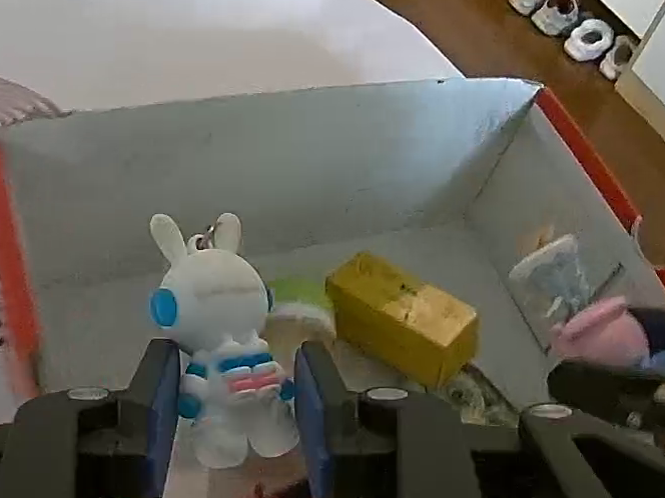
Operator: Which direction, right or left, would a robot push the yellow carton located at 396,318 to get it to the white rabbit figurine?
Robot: left
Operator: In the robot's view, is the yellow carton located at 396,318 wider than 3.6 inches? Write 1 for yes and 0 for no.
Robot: 0
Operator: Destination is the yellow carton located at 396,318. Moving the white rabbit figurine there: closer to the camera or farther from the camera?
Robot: farther
